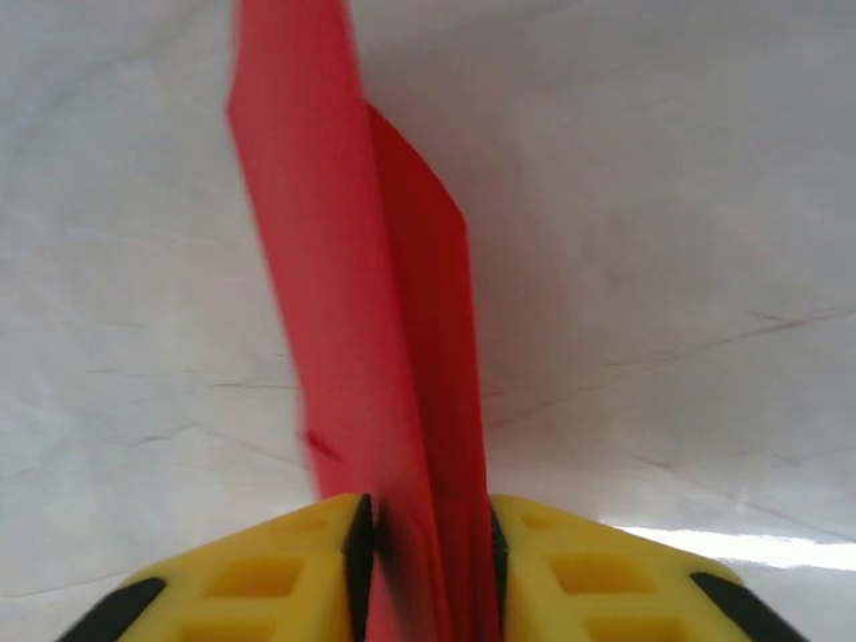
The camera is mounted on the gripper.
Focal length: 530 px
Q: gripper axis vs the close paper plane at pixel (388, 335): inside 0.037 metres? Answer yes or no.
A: Yes
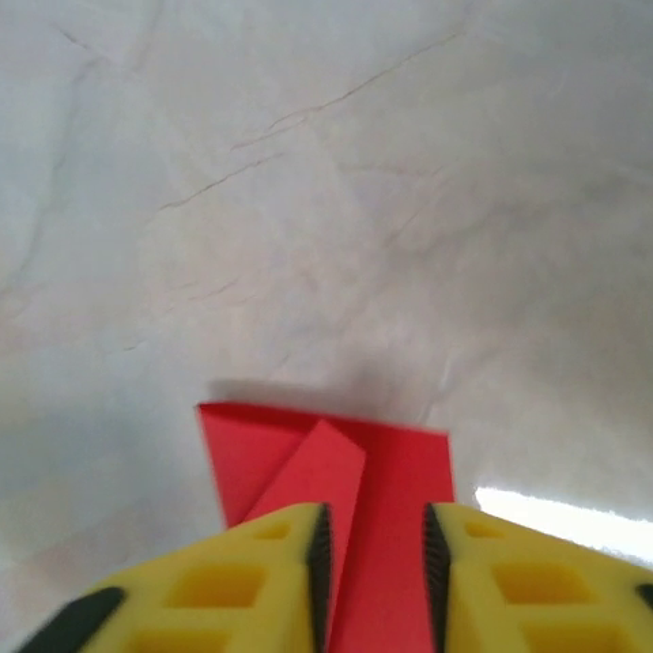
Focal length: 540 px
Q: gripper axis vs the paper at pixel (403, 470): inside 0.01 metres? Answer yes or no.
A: No
